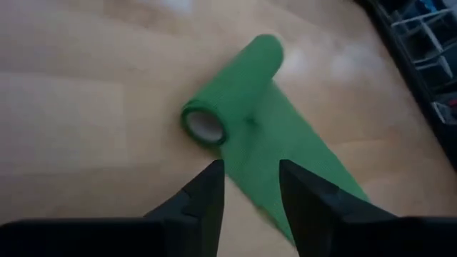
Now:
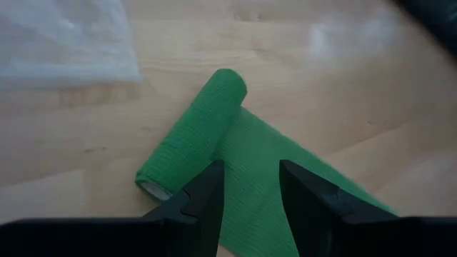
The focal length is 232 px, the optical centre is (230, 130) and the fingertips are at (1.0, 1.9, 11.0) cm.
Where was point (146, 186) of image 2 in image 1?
[191, 120]
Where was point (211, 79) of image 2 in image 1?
[254, 41]
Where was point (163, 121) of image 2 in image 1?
[202, 66]
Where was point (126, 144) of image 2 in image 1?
[166, 75]
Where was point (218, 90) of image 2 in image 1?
[260, 54]
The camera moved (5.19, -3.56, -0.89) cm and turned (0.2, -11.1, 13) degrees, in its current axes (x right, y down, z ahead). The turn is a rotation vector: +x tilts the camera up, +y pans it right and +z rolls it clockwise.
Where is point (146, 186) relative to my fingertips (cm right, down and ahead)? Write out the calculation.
Match in image 1: (191, 120)
Lens distortion: small
With the camera's turn undone = (191, 120) rotated by (-0.2, 11.1, -13) degrees = (235, 125)
Parallax in x = 235 − 146 = 89 px
Pixels from centre = 235 − 230 = 5 px
Depth = (focal length × move right − pixels from centre × move ahead) ÷ parallax = (232 × 5.19 − 5 × (-0.89)) ÷ 89 = (1204.08 − (-4.45)) ÷ 89 = 1208.53 ÷ 89 = 13.6 cm
Right of the camera = (x − centre x) × depth ÷ focal length = (146 − 230) × 13.6 ÷ 232 = -4.9 cm
Down from the camera = (y − centre y) × depth ÷ focal length = (186 − 130) × 13.6 ÷ 232 = 3.3 cm
From the fingertips = (right, down, depth) − fingertips = (-4.9, 3.3, 13.6) − (1.0, 1.9, 11.0) = (-5.9, 1.4, 2.6) cm
Would the fingertips close on that exact spot? no
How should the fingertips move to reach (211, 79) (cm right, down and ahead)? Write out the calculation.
Match in image 1: (254, 41)
Lens distortion: small
With the camera's turn undone = (254, 41) rotated by (-0.2, 11.1, -13) degrees = (279, 31)
Parallax in x = 279 − 211 = 68 px
Pixels from centre = 279 − 230 = 49 px
Depth = (focal length × move right − pixels from centre × move ahead) ÷ parallax = (232 × 5.19 − 49 × (-0.89)) ÷ 68 = (1204.08 − (-43.61)) ÷ 68 = 1247.69 ÷ 68 = 18.3 cm
Right of the camera = (x − centre x) × depth ÷ focal length = (211 − 230) × 18.3 ÷ 232 = -1.5 cm
Down from the camera = (y − centre y) × depth ÷ focal length = (79 − 130) × 18.3 ÷ 232 = -4.0 cm
From the fingertips = (right, down, depth) − fingertips = (-1.5, -4.0, 18.3) − (1.0, 1.9, 11.0) = (-2.5, -5.9, 7.3) cm
Would the fingertips close on that exact spot? no
